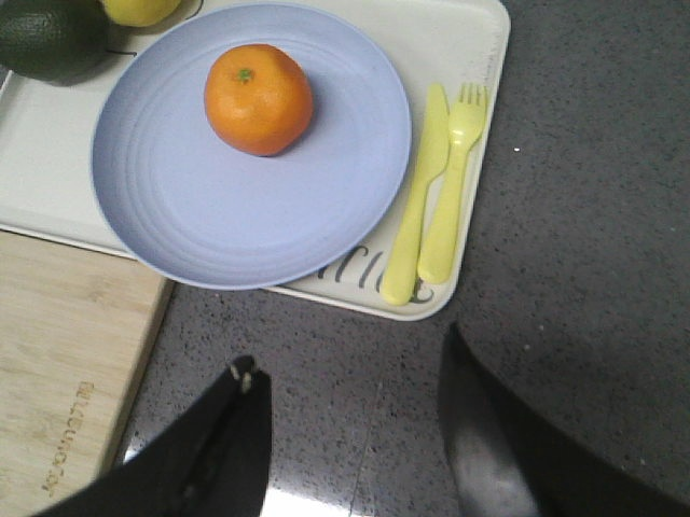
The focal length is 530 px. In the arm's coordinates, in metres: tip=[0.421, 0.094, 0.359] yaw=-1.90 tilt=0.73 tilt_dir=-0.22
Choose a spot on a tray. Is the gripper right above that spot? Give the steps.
Tray: at (449, 42)
Spot straight below the gripper: (389, 430)
Gap right in the picture ~ 0.058 m
Gap up in the picture ~ 0.278 m
Picture right, in the arm's axes = (cos(yaw), sin(yaw)) = (cos(-1.90), sin(-1.90)) = (-0.323, -0.946)
Picture up, in the arm's axes = (-sin(yaw), cos(yaw)) = (0.946, -0.323)
Move = gap right * picture right + gap up * picture up = 0.058 * (-0.323, -0.946) + 0.278 * (0.946, -0.323) = (0.244, -0.145) m
New position = tip + move = (0.421, 0.094) + (0.244, -0.145) = (0.665, -0.051) m
Distance to move = sqrt(0.244**2 + (-0.145)**2) = 0.284 m
Lined up (within 0.02 m)? 0.284 >= 0.02, so no
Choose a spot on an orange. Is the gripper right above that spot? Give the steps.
Orange: at (257, 92)
Spot straight below the gripper: (389, 430)
Gap right in the picture ~ -0.071 m
Gap up in the picture ~ 0.200 m
Picture right, in the arm's axes = (cos(yaw), sin(yaw)) = (cos(-1.90), sin(-1.90)) = (-0.323, -0.946)
Picture up, in the arm's axes = (-sin(yaw), cos(yaw)) = (0.946, -0.323)
Move = gap right * picture right + gap up * picture up = -0.071 * (-0.323, -0.946) + 0.200 * (0.946, -0.323) = (0.212, 0.003) m
New position = tip + move = (0.421, 0.094) + (0.212, 0.003) = (0.633, 0.097) m
Distance to move = sqrt(0.212**2 + 0.003**2) = 0.212 m
Lined up (within 0.02 m)? 0.212 >= 0.02, so no
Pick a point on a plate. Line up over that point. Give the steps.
Plate: at (217, 215)
Spot straight below the gripper: (389, 430)
Gap right in the picture ~ -0.117 m
Gap up in the picture ~ 0.146 m
Picture right, in the arm's axes = (cos(yaw), sin(yaw)) = (cos(-1.90), sin(-1.90)) = (-0.323, -0.946)
Picture up, in the arm's axes = (-sin(yaw), cos(yaw)) = (0.946, -0.323)
Move = gap right * picture right + gap up * picture up = -0.117 * (-0.323, -0.946) + 0.146 * (0.946, -0.323) = (0.176, 0.064) m
New position = tip + move = (0.421, 0.094) + (0.176, 0.064) = (0.597, 0.158) m
Distance to move = sqrt(0.176**2 + 0.064**2) = 0.187 m
Already lined up (within 0.02 m)? 0.187 >= 0.02, so no
